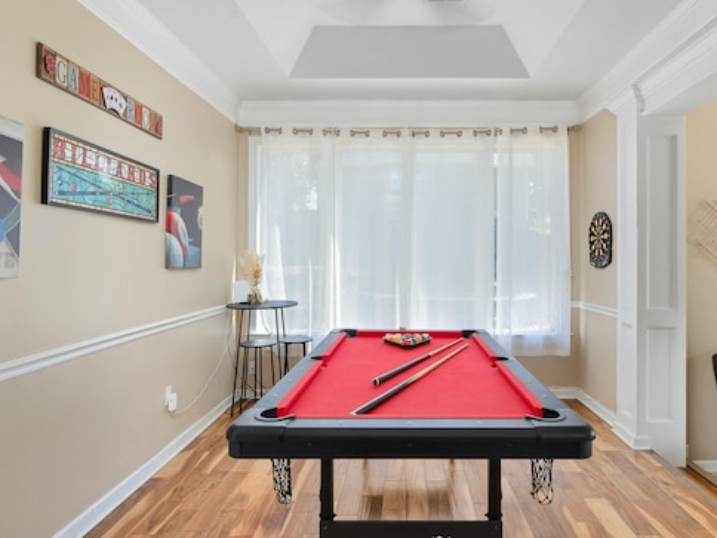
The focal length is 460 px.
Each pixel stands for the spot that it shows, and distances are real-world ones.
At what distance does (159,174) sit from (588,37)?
9.35ft

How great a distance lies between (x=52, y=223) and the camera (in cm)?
212

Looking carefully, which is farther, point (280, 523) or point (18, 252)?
point (280, 523)

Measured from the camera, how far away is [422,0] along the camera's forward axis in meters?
2.90

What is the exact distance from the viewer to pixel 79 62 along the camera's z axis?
2260 millimetres

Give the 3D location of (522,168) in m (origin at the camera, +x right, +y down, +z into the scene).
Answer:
(1.49, -0.92, 4.01)

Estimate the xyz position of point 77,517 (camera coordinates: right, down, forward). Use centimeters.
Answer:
(-129, 115, 231)

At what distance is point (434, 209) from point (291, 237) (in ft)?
4.35

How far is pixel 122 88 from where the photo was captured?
2.58 m

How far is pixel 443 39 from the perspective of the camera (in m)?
3.29

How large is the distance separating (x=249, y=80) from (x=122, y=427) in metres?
2.63

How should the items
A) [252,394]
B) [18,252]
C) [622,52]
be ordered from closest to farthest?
[18,252] → [622,52] → [252,394]

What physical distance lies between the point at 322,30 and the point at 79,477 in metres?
3.11

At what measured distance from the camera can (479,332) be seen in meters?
3.08

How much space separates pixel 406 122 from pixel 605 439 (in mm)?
3049

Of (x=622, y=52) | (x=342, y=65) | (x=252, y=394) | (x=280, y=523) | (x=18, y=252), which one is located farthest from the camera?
(x=252, y=394)

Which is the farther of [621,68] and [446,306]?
[446,306]

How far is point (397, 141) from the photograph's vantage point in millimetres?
4128

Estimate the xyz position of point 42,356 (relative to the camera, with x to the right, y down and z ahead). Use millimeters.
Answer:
(-1309, 361, 2067)

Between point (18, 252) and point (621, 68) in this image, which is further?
point (621, 68)

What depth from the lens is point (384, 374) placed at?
2.12 metres

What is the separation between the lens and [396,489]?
2.63 meters

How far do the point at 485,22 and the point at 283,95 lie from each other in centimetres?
181
